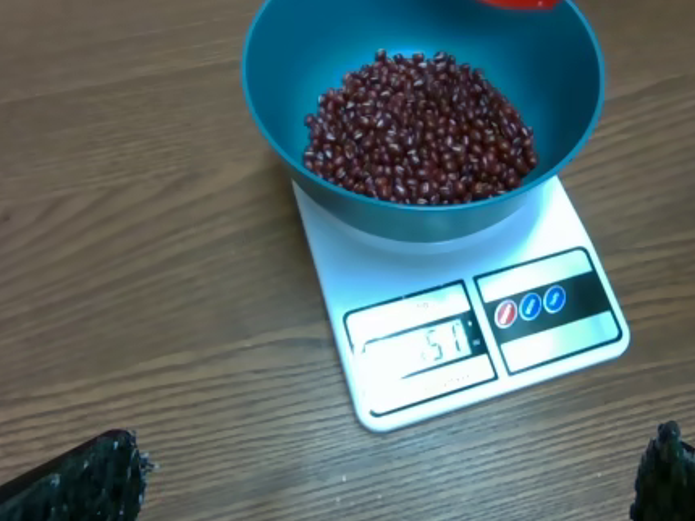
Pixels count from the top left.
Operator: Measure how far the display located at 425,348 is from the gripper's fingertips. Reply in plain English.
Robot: The display located at 425,348 sits 177 mm from the gripper's fingertips.
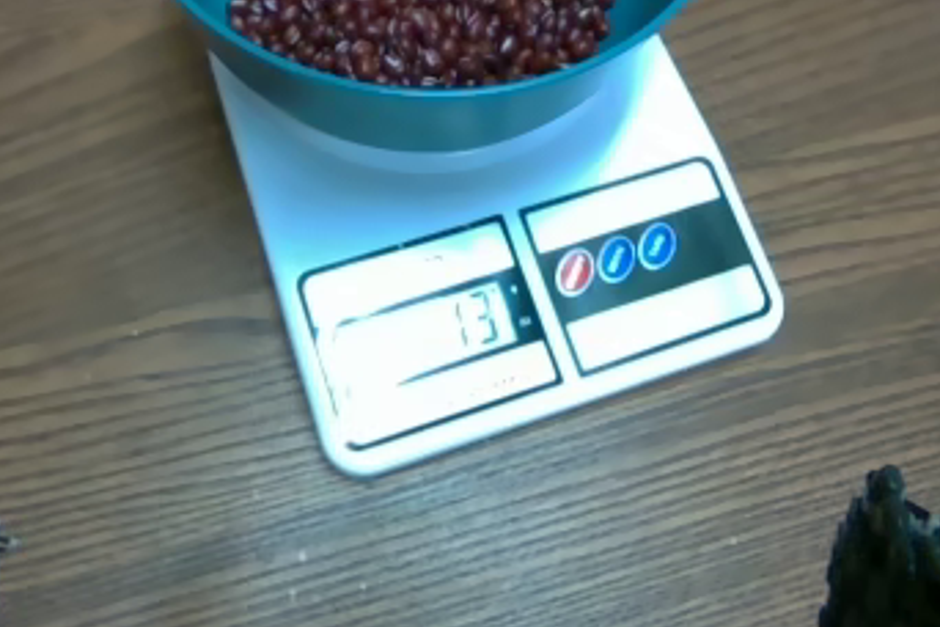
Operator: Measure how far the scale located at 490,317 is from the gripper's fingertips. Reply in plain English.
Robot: The scale located at 490,317 sits 179 mm from the gripper's fingertips.
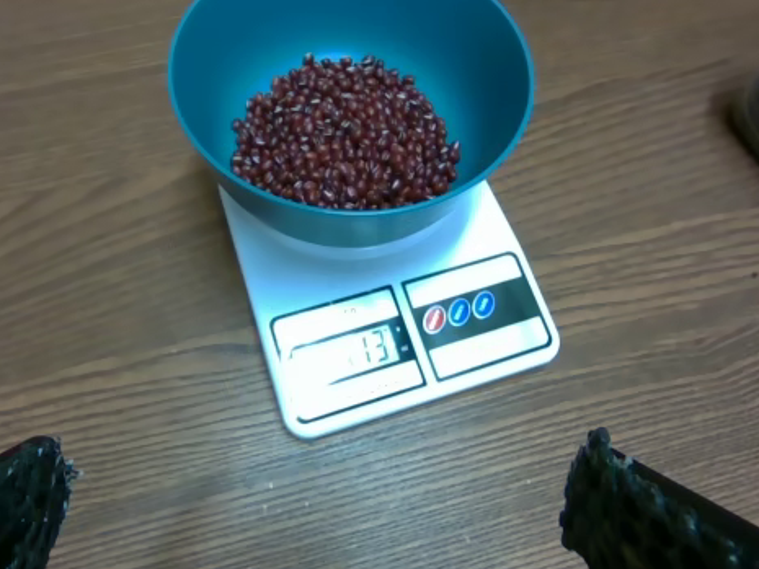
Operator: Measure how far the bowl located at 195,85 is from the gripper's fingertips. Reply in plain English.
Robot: The bowl located at 195,85 sits 213 mm from the gripper's fingertips.
